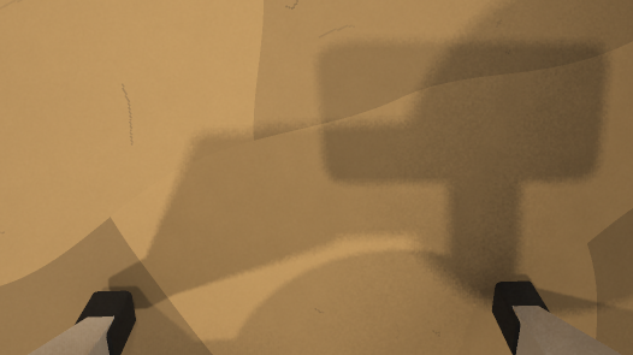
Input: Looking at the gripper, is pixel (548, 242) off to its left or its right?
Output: right
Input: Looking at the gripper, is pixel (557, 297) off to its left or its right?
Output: right
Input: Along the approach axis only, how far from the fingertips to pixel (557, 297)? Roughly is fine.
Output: 5 millimeters
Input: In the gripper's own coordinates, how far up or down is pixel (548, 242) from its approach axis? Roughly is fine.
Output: up: 11 millimeters
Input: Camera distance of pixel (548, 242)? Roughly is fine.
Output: 125 millimeters
